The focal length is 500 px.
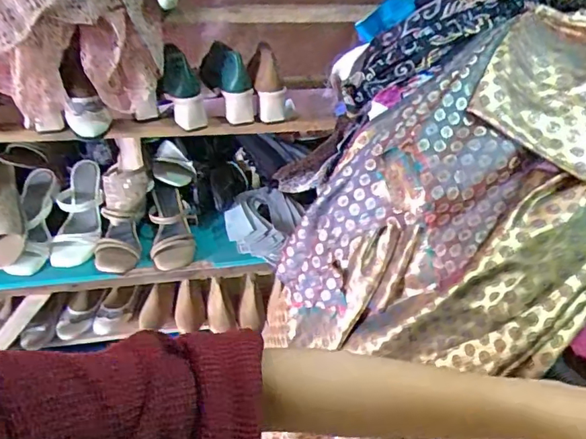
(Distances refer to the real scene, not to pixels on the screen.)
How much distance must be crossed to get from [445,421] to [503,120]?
1.435 ft

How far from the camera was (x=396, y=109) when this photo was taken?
70.5 cm

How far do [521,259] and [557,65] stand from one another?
0.883ft

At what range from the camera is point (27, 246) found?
95.9 centimetres

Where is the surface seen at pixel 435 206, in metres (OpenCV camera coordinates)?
(0.180, -0.017, 0.631)

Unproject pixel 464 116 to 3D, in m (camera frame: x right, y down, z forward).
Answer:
(0.223, -0.135, 0.651)

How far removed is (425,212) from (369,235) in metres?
0.095

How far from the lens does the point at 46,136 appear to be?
33.71 inches

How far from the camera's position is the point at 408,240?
678mm

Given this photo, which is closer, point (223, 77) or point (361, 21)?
point (361, 21)

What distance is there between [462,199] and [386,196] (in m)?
0.102

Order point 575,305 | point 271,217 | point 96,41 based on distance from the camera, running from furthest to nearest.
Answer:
point 271,217
point 96,41
point 575,305

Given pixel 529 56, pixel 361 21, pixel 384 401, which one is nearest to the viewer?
pixel 384 401

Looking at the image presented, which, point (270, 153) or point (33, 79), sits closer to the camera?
point (33, 79)

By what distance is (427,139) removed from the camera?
2.119 feet

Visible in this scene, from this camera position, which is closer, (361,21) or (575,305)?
(575,305)

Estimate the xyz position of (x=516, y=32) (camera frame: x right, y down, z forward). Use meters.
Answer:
(0.307, -0.257, 0.684)

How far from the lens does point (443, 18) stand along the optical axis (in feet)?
2.353

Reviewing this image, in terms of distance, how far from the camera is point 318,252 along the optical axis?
0.751 m

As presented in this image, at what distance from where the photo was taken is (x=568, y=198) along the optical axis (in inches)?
23.32

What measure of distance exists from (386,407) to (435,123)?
428mm

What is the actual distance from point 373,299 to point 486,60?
359mm

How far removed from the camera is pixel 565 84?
0.630 m
